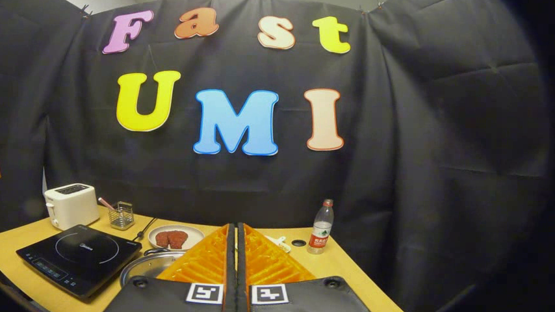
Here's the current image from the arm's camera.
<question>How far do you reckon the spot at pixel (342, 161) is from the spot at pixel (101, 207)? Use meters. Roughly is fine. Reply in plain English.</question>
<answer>The estimated distance from the spot at pixel (101, 207) to the spot at pixel (342, 161) is 1.19 meters.</answer>
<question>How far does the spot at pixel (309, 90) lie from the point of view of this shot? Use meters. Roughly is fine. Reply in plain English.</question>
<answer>The spot at pixel (309, 90) is at a depth of 0.91 meters.</answer>
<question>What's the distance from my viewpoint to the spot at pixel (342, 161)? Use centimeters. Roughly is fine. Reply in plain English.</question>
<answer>The distance from the camera to the spot at pixel (342, 161) is 94 centimeters.</answer>
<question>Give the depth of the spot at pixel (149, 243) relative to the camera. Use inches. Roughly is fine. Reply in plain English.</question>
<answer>The spot at pixel (149, 243) appears at a camera distance of 22 inches.</answer>
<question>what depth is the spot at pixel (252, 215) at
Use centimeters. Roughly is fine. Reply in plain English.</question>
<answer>The distance between the lens and the spot at pixel (252, 215) is 90 centimeters.</answer>
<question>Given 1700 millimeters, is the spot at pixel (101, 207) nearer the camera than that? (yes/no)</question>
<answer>Yes.</answer>
